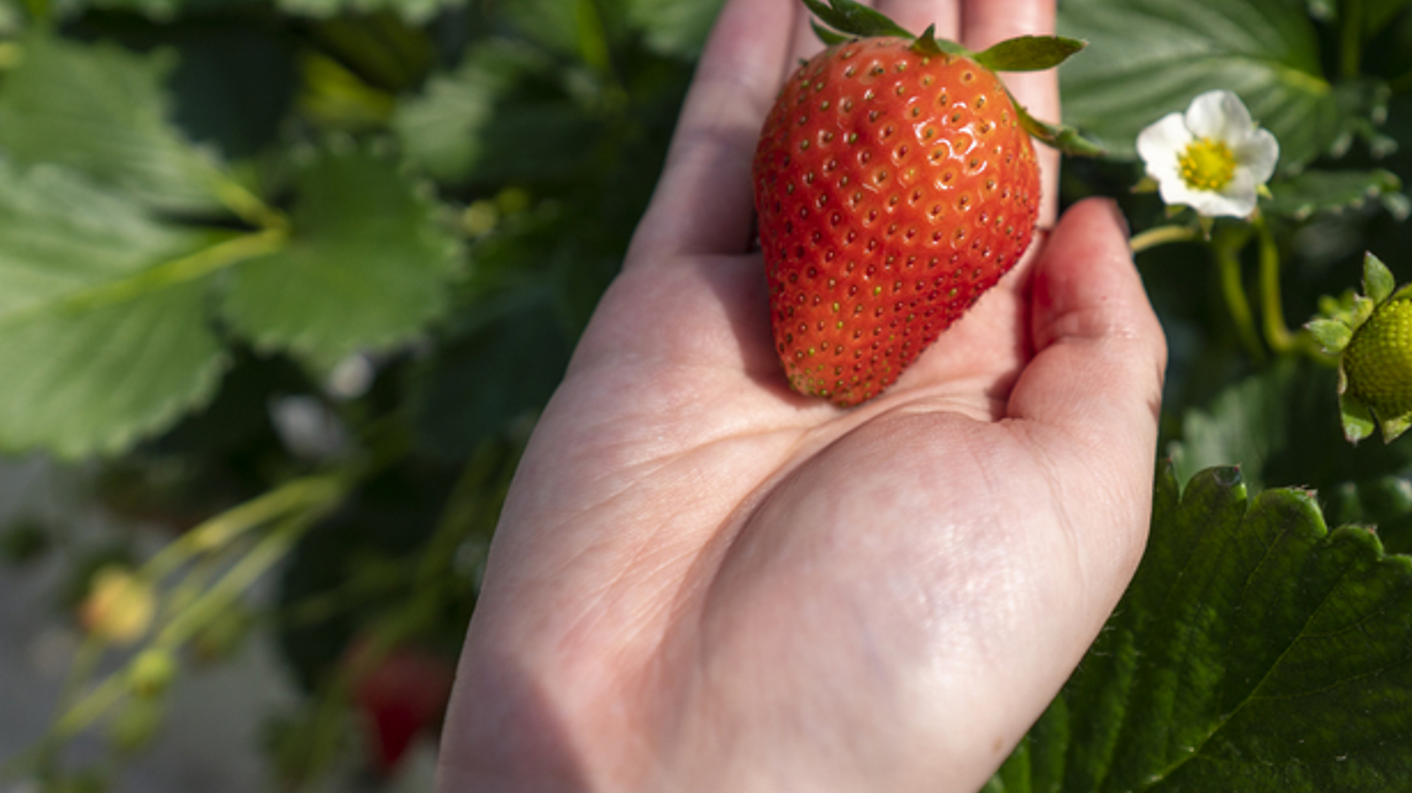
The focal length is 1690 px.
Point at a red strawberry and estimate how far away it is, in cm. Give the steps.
Location: (891, 196)
Endpoints: (822, 398), (941, 42)
Size in pixels = sqrt((941 - 822)^2 + (398 - 42)^2) = 375 px
Actual size: about 5.6 cm
Distance from the camera = focal length * actual size / size in pixels = 1690 * 5.6 / 375 = 25.2 cm
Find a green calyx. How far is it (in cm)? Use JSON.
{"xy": [932, 42], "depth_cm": 25.1}
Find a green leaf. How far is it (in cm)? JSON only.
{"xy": [1245, 743], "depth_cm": 23.7}
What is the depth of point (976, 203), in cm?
24.9
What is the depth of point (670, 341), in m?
0.271
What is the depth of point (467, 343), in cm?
34.3
